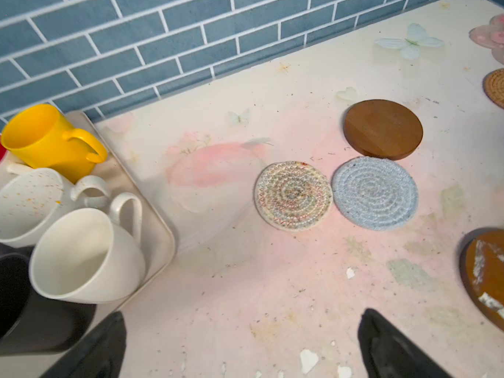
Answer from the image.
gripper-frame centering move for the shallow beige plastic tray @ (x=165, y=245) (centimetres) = left by 10; down by 14
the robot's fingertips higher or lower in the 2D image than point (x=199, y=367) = higher
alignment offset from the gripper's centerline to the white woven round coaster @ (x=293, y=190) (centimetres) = right by 8; down by 9
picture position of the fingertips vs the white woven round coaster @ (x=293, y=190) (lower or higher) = lower
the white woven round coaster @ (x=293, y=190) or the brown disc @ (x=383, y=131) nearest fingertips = white woven round coaster
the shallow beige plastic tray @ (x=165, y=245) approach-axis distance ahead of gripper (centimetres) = 20
